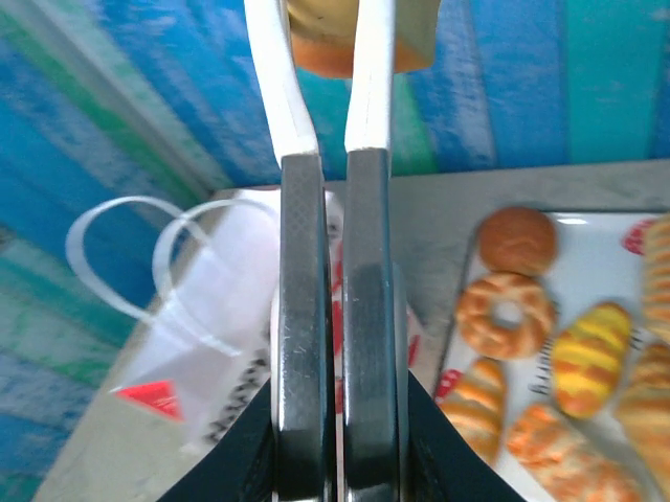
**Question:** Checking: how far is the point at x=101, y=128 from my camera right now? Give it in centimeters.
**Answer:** About 77.5 cm

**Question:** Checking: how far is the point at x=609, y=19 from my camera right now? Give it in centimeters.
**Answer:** About 42.7 cm

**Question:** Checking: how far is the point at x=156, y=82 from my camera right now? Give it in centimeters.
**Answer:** About 74.3 cm

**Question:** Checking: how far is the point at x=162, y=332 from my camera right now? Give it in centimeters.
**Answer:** About 34.6 cm

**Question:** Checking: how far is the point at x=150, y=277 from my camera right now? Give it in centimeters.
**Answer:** About 87.5 cm

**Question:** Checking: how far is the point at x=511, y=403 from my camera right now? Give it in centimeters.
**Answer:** About 42.3 cm

